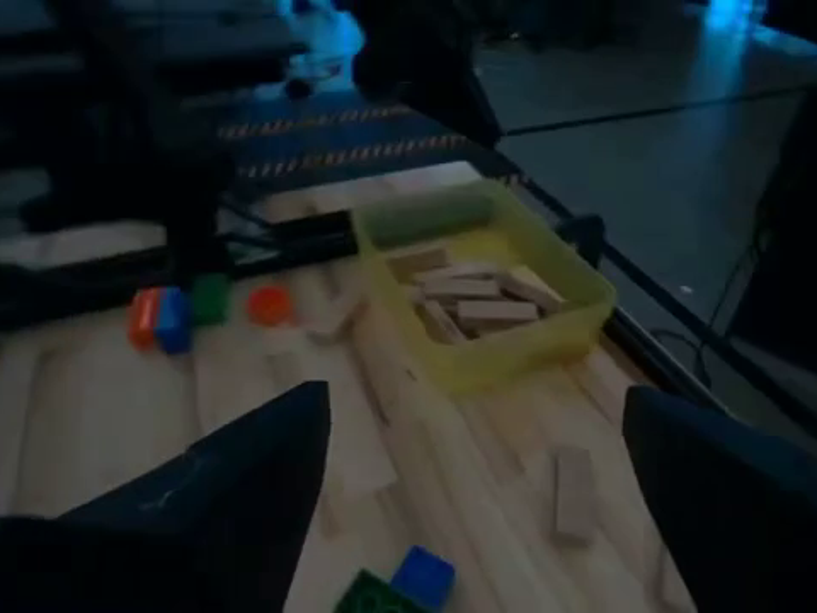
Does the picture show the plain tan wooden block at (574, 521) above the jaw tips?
no
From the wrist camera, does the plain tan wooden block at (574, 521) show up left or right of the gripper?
right
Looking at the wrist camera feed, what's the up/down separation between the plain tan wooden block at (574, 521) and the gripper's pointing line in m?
0.221 m down
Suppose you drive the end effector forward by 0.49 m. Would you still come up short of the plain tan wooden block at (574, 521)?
no
